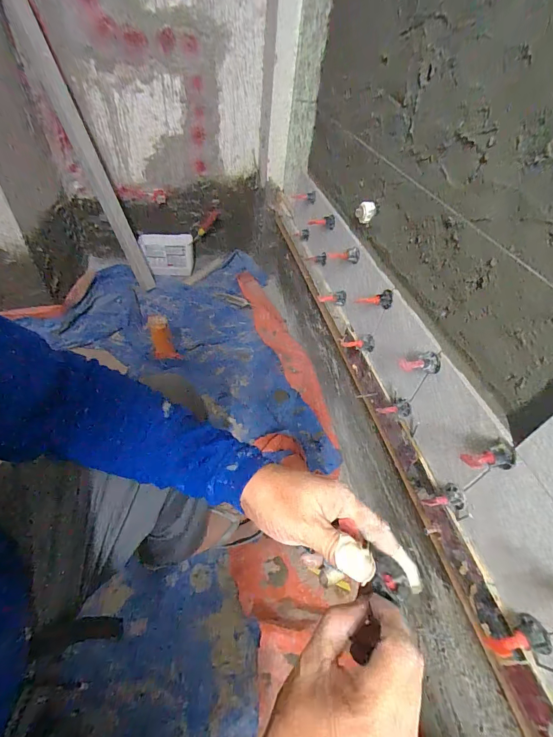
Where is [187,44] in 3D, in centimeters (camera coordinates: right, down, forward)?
(-27.3, -99.6, 104.2)

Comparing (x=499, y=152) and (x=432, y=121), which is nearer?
(x=499, y=152)

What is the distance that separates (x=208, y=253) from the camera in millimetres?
1501

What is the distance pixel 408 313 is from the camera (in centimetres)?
53.8

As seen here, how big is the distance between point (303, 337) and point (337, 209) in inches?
18.09

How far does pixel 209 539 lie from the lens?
0.747 m

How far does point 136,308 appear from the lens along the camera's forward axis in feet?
4.197

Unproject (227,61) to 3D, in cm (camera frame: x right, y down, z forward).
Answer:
(-14.9, -93.0, 102.8)

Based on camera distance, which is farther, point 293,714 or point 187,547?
point 187,547

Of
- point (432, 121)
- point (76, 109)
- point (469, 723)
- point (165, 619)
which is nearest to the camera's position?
point (432, 121)

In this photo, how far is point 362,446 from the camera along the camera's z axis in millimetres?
785

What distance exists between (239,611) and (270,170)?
126.7 centimetres

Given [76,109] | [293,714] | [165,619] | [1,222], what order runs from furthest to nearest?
[76,109], [1,222], [165,619], [293,714]

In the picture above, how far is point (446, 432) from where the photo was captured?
1.533 feet

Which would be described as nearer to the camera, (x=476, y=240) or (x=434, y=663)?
(x=476, y=240)

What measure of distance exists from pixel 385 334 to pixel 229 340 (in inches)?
28.93

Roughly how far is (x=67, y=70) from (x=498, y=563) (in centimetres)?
161.8

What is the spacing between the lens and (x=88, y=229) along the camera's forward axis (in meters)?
1.322

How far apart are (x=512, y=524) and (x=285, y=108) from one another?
131.3 cm

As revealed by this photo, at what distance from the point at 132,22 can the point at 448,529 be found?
1.563 metres

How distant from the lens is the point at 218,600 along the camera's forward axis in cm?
69.6

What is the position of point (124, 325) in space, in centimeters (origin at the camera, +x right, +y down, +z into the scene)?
(-53.8, -15.5, 120.4)

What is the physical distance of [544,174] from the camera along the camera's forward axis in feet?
1.071
